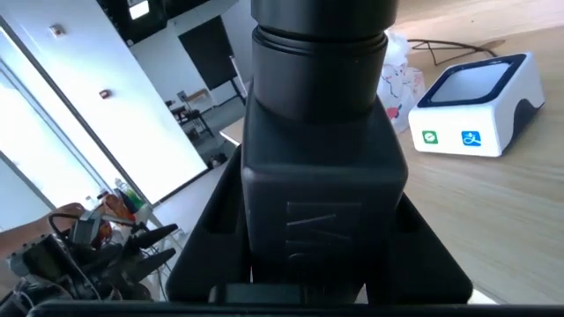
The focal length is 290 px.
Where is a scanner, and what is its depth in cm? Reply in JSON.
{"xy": [477, 106], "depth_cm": 28.5}
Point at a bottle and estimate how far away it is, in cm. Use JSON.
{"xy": [322, 194], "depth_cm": 6.5}
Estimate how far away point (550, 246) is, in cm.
20.2
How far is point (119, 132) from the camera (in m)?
2.94
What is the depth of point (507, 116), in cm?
28.7
